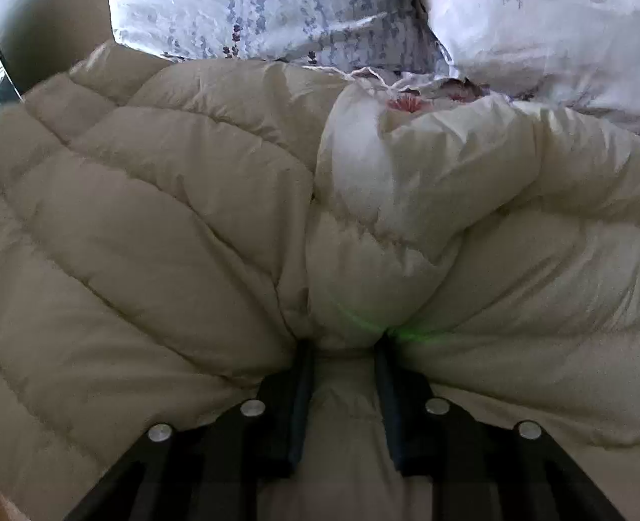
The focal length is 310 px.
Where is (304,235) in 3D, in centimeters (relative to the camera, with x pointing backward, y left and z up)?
(-10.4, 0.5, 0.8)

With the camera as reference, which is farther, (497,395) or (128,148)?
(128,148)

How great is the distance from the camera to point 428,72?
9.47 inches

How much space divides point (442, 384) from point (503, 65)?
0.242m

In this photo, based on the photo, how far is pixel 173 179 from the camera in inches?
4.29

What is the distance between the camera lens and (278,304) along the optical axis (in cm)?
10.5

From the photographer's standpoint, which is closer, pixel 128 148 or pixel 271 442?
pixel 271 442

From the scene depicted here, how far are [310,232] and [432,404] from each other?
6.6 centimetres

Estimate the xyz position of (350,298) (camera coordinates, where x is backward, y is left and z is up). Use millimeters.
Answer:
(-96, -10, -12)

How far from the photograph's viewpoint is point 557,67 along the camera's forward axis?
0.153 m

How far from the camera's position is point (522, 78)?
179 mm

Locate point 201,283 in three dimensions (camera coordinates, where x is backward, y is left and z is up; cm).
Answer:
(-9.9, 4.0, -0.7)

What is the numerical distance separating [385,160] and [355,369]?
7.2cm

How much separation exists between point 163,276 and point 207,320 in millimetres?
22

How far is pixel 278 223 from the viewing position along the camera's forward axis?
0.104 meters

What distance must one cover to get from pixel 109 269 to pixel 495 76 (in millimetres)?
285

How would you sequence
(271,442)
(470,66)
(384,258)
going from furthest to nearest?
(470,66), (384,258), (271,442)

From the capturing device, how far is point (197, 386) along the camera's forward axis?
8.8 cm

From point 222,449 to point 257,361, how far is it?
0.134 feet

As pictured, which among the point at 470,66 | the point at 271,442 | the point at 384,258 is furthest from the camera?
the point at 470,66

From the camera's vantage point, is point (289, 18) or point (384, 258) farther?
point (289, 18)

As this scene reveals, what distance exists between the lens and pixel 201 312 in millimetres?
96

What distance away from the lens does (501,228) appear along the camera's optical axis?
0.094 meters
